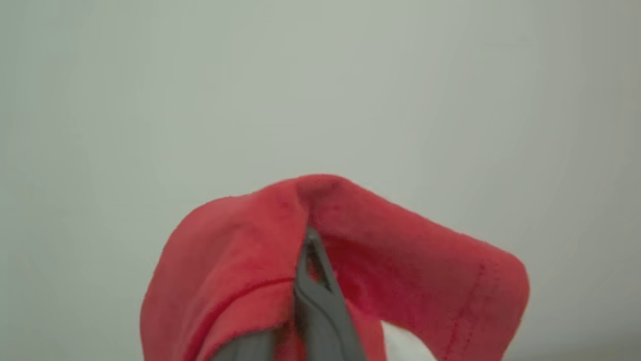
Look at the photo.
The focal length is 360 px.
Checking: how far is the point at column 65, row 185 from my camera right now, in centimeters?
Somewhere near 56.0 cm.

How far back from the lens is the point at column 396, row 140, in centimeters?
It's about 62.0 cm away.

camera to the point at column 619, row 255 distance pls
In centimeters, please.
About 67.1 cm.

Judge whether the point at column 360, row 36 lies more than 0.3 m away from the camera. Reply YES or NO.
YES

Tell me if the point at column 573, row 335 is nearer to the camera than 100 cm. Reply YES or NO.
YES

